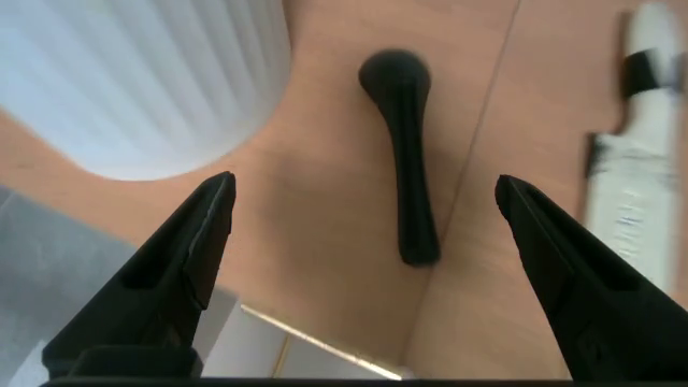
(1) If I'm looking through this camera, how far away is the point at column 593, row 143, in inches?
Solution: 8.7 in
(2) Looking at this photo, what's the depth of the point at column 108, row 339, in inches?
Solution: 2.5 in
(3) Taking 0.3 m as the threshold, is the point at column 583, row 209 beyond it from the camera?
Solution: no
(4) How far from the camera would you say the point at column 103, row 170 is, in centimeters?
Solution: 19.8 cm
